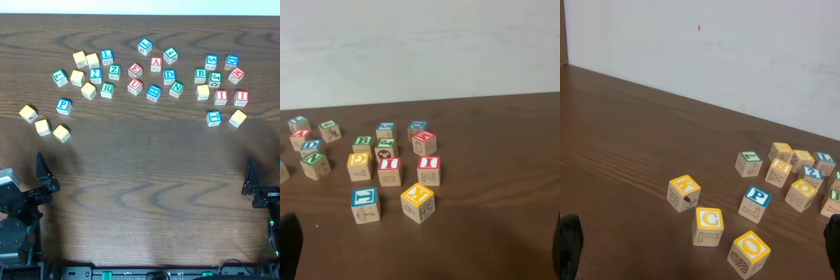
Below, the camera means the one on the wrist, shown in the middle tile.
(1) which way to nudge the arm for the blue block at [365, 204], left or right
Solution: Left
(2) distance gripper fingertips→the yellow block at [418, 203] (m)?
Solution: 0.20 m
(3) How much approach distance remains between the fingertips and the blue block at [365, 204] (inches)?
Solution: 7 in
